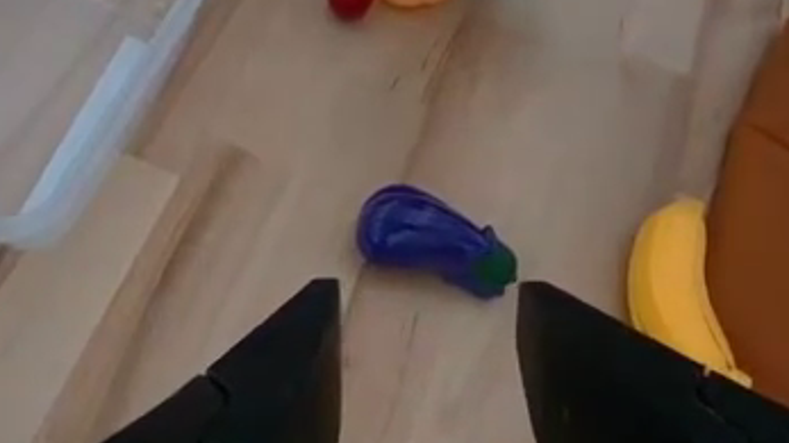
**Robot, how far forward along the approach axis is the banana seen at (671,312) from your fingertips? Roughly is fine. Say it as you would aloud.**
One hundred ninety-two millimetres

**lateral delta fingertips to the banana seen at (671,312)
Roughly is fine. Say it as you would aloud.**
Right one hundred twenty-four millimetres

